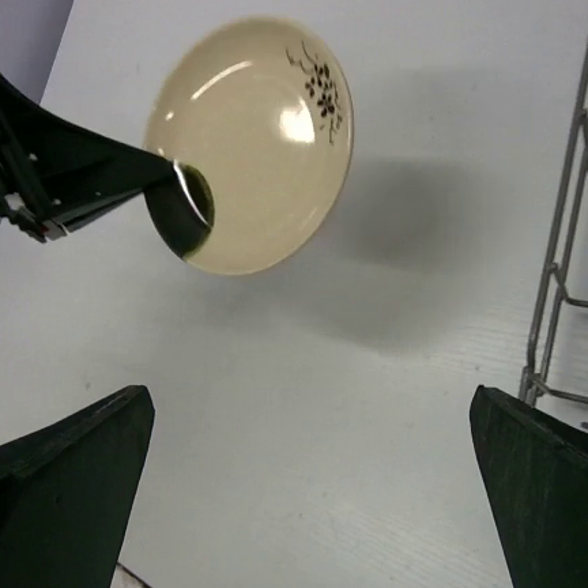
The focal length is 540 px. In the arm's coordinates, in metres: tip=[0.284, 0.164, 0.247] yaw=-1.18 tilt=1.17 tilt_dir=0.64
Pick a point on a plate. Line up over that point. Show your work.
Plate: at (251, 138)
Where the gripper would land: (500, 428)
Gap right in the picture ≈ -0.092 m
Gap up in the picture ≈ 0.160 m
Picture right, in the arm's axes = (cos(yaw), sin(yaw)) = (cos(-1.18), sin(-1.18)) = (0.381, -0.925)
Picture up, in the arm's axes = (-sin(yaw), cos(yaw)) = (0.925, 0.381)
Move = gap right × picture right + gap up × picture up = -0.092 × (0.381, -0.925) + 0.160 × (0.925, 0.381) = (0.113, 0.146) m
Goal = tip + move = (0.284, 0.164) + (0.113, 0.146) = (0.397, 0.310) m
Distance to move = √(0.113² + 0.146²) = 0.185 m
Already lined up (within 0.02 m)? 0.185 ≥ 0.02, so no
